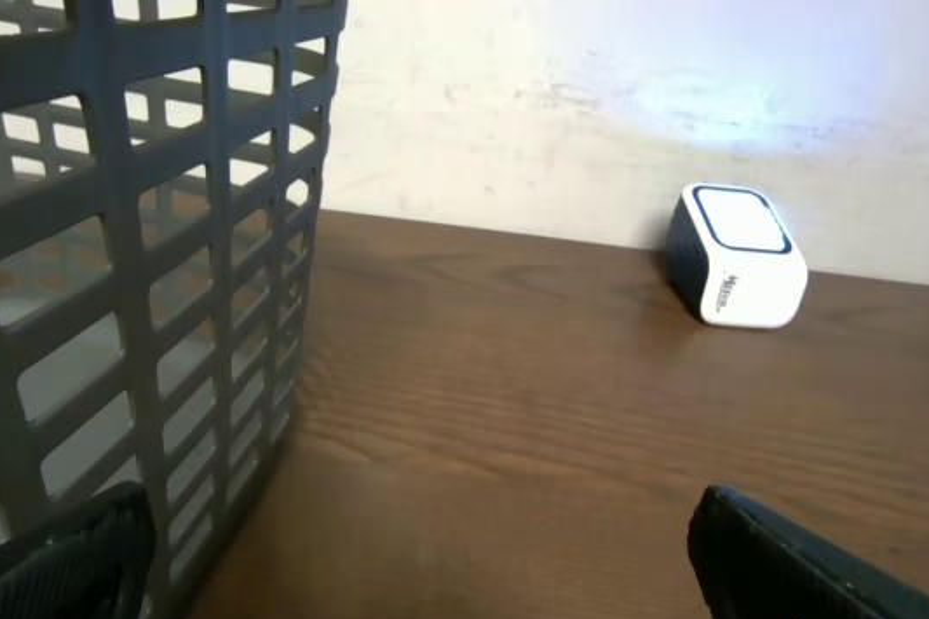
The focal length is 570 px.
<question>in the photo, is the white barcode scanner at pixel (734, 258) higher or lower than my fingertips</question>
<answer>higher</answer>
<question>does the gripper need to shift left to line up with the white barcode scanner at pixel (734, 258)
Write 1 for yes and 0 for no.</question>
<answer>0</answer>
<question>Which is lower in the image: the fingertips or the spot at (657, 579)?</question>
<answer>the spot at (657, 579)</answer>
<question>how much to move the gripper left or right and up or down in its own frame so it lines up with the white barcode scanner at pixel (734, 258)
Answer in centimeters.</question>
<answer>right by 25.6, down by 8.7</answer>
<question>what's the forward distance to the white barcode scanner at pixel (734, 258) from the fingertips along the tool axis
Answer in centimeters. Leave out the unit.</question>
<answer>35.8</answer>
